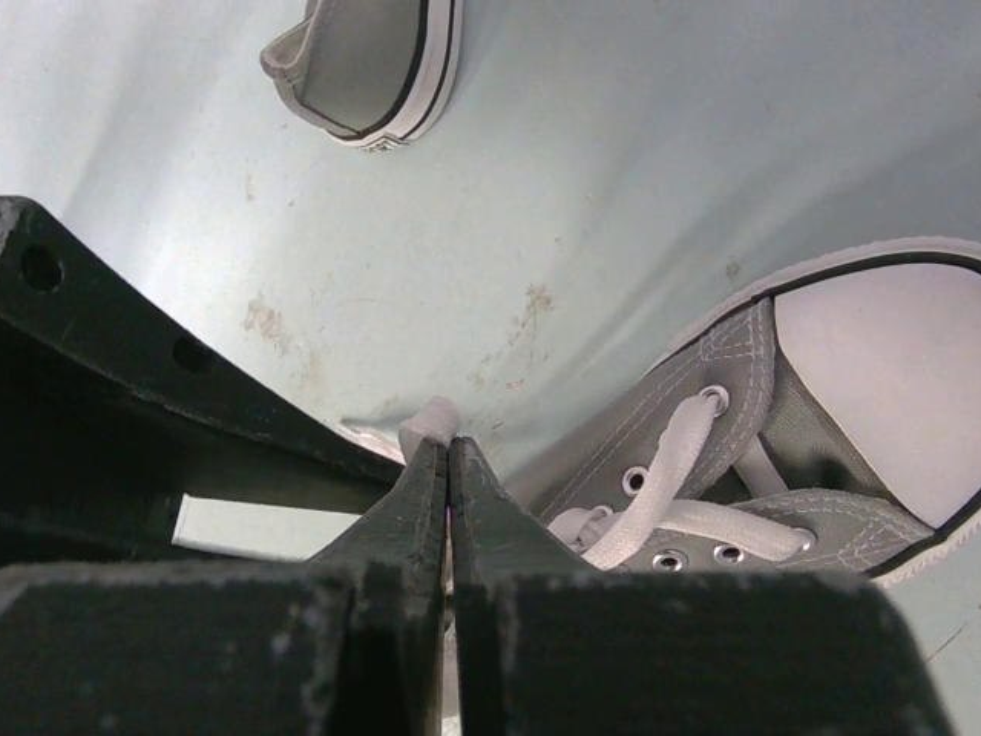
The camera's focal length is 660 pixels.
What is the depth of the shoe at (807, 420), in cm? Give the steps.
True size ≈ 8.7 cm
Opposite edges: (714, 310), (928, 563)
Apparent size = √((928 - 714)² + (563 - 310)²) = 331 px
Depth = focal length · true size / apparent size = 660 · 8.7 / 331 = 17.3 cm
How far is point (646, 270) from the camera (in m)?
0.236
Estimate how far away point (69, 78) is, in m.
0.417
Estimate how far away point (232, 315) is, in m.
0.342
